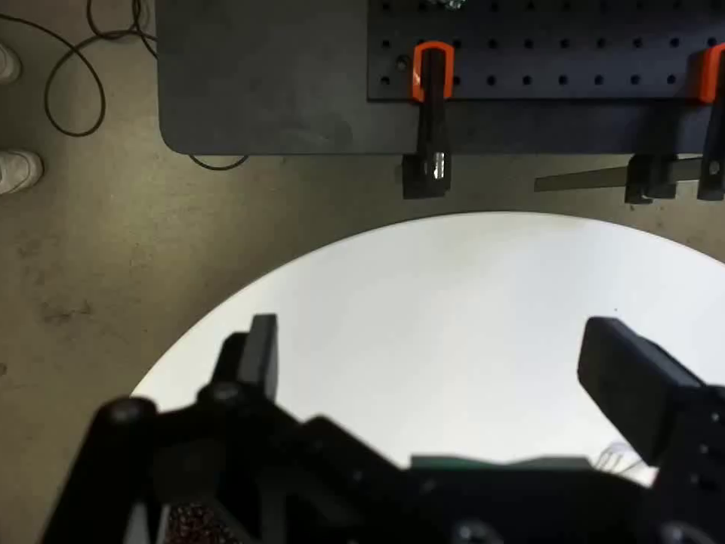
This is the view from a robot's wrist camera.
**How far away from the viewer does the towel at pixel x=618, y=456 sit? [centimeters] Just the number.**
57.9

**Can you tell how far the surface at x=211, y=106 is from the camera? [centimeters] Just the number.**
47.6

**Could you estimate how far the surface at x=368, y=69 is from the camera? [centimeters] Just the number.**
45.6

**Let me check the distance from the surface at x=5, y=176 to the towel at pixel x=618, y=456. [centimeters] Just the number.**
146.5

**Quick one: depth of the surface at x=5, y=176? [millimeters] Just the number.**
1355

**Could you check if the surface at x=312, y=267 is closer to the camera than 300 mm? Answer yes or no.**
No

